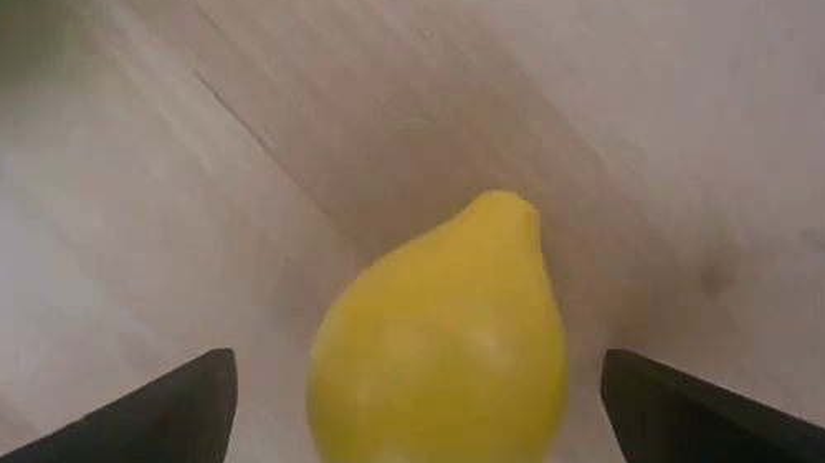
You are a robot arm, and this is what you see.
Question: Tell me whether the hand should shift up or down, as the wrist camera sees it, to point at the yellow lemon.
Answer: Up.

